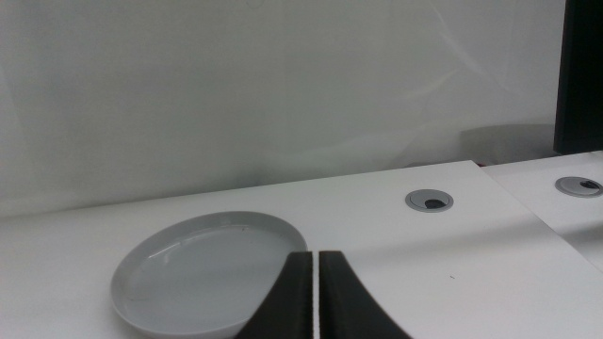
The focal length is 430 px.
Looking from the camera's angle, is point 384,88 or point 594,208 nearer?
point 594,208

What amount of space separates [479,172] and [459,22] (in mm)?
212

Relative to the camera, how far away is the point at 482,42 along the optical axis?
0.613 m

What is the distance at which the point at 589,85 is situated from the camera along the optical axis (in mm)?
411

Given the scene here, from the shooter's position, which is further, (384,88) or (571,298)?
(384,88)

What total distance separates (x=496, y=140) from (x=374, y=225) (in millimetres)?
318

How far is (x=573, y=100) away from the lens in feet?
1.361

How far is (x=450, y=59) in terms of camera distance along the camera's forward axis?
2.009 ft

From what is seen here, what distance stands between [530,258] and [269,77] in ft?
1.207

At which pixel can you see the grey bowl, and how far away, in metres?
(203,271), 0.428 metres

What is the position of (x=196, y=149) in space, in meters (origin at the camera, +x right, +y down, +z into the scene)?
(-0.146, -0.027, 0.591)

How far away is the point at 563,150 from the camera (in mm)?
436

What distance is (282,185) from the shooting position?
0.612 m

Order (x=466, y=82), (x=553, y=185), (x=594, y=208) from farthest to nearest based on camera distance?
(x=466, y=82), (x=553, y=185), (x=594, y=208)

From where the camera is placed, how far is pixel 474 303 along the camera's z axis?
36.2 cm

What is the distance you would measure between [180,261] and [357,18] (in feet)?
1.216

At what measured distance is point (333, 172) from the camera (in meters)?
0.646

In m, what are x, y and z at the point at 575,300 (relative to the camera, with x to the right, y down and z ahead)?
(0.228, 0.110, 0.356)
